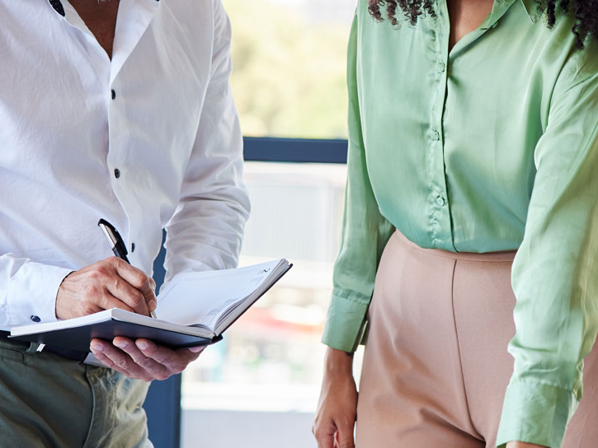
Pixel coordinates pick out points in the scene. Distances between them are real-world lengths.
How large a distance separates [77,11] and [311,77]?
1.23 metres

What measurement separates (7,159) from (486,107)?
0.67 meters

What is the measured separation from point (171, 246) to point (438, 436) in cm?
58

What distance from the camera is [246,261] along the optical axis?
10.0 feet

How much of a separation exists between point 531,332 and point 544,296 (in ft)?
0.14

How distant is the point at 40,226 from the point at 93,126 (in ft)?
0.53

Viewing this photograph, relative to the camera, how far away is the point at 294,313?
3.15 metres

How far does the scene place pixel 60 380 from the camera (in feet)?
5.68

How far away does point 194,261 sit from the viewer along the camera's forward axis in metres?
1.91

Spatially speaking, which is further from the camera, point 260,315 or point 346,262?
point 260,315

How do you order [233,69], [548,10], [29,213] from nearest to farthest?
[548,10] → [29,213] → [233,69]

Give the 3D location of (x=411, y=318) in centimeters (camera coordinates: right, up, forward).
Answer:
(15, -12, 162)

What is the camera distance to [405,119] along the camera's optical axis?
159 centimetres

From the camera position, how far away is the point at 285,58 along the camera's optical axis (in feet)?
9.85

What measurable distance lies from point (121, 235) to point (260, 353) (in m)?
1.40

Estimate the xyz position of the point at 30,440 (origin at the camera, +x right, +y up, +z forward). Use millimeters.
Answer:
(-366, -294, 1698)

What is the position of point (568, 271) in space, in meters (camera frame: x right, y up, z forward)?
(0.30, -0.05, 1.37)

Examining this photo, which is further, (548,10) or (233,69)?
(233,69)

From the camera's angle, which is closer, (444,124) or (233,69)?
(444,124)

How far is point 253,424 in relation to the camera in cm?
313

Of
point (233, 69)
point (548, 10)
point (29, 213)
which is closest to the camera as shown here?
point (548, 10)

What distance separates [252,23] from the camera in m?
3.01

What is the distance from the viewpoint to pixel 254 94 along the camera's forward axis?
2976 millimetres
